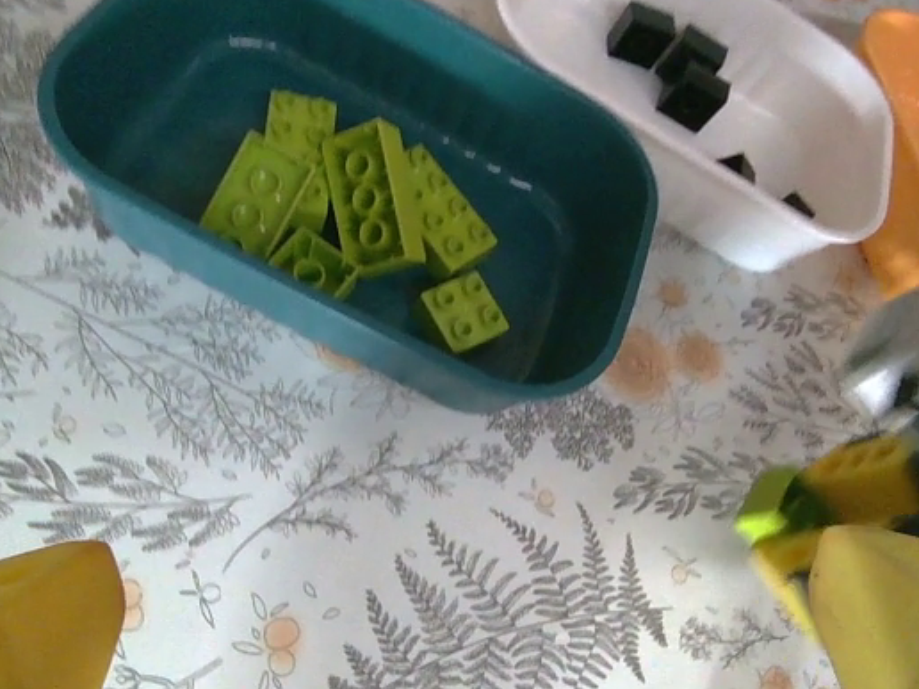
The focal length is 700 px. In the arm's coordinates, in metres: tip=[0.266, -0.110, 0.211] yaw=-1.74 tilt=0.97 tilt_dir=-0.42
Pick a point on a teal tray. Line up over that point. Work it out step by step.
Teal tray: at (241, 11)
Going straight down, the gripper lands at: (285, 636)
Gap right in the picture ≈ -0.053 m
Gap up in the picture ≈ 0.278 m
Picture right, in the arm's axes = (cos(yaw), sin(yaw)) = (cos(-1.74), sin(-1.74)) = (-0.168, -0.986)
Picture up, in the arm's axes = (-sin(yaw), cos(yaw)) = (0.986, -0.168)
Move = gap right × picture right + gap up × picture up = -0.053 × (-0.168, -0.986) + 0.278 × (0.986, -0.168) = (0.283, 0.006) m
Goal = tip + move = (0.266, -0.110) + (0.283, 0.006) = (0.549, -0.104) m
Length of the move = √(0.283² + 0.006²) = 0.283 m
Lined up already (within 0.02 m)? 0.283 ≥ 0.02, so no
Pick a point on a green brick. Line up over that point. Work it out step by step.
Green brick: at (458, 314)
Going straight down, the gripper lands at: (285, 636)
Gap right in the picture ≈ 0.061 m
Gap up in the picture ≈ 0.132 m
Picture right, in the arm's axes = (cos(yaw), sin(yaw)) = (cos(-1.74), sin(-1.74)) = (-0.168, -0.986)
Picture up, in the arm's axes = (-sin(yaw), cos(yaw)) = (0.986, -0.168)
Move = gap right × picture right + gap up × picture up = 0.061 × (-0.168, -0.986) + 0.132 × (0.986, -0.168) = (0.120, -0.082) m
Goal = tip + move = (0.266, -0.110) + (0.120, -0.082) = (0.386, -0.192) m
Length of the move = √(0.120² + (-0.082)²) = 0.145 m
Lined up already (within 0.02 m)? 0.145 ≥ 0.02, so no
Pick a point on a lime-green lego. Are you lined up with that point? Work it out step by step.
Lime-green lego: at (364, 155)
Going straight down, the gripper lands at: (285, 636)
Gap right in the picture ≈ 0.010 m
Gap up in the picture ≈ 0.195 m
Picture right, in the arm's axes = (cos(yaw), sin(yaw)) = (cos(-1.74), sin(-1.74)) = (-0.168, -0.986)
Picture up, in the arm's axes = (-sin(yaw), cos(yaw)) = (0.986, -0.168)
Move = gap right × picture right + gap up × picture up = 0.010 × (-0.168, -0.986) + 0.195 × (0.986, -0.168) = (0.191, -0.043) m
Goal = tip + move = (0.266, -0.110) + (0.191, -0.043) = (0.457, -0.153) m
Length of the move = √(0.191² + (-0.043)²) = 0.196 m
Lined up (within 0.02 m)? 0.196 ≥ 0.02, so no
